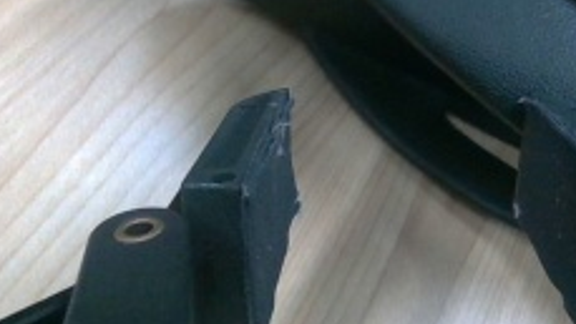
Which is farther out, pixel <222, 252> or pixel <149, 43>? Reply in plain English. Measured from the camera, the farther of pixel <222, 252> and pixel <149, 43> is pixel <149, 43>.
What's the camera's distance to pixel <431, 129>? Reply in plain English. The depth of pixel <431, 129> is 179 mm.
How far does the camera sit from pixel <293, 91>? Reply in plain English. Measured from the camera, pixel <293, 91> is 194 mm away.
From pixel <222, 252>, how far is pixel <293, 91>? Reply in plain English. The direct distance between pixel <222, 252> and pixel <293, 91> works out to 123 mm.
